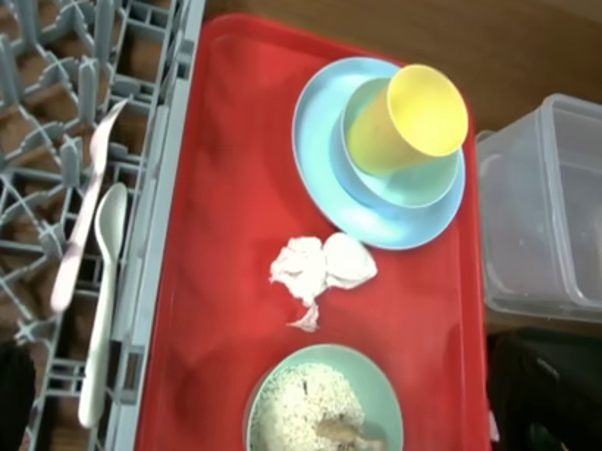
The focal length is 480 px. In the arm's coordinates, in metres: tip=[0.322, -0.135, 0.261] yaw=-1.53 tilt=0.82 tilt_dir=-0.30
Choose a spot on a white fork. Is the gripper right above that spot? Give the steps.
White fork: pixel (84, 209)
Where the gripper would land: (146, 351)
Offset right in the image ≈ -0.040 m
Offset up in the image ≈ 0.095 m
Image right, in the arm's axes = (cos(yaw), sin(yaw)) = (cos(-1.53), sin(-1.53)) = (0.041, -0.999)
Image up, in the arm's axes = (-sin(yaw), cos(yaw)) = (0.999, 0.041)
Move = offset right · image right + offset up · image up = -0.040 · (0.041, -0.999) + 0.095 · (0.999, 0.041) = (0.093, 0.044) m
Target = tip + move = (0.322, -0.135) + (0.093, 0.044) = (0.415, -0.091) m
Distance to move = √(0.093² + 0.044²) = 0.103 m
Lined up (within 0.02 m)? 0.103 ≥ 0.02, so no
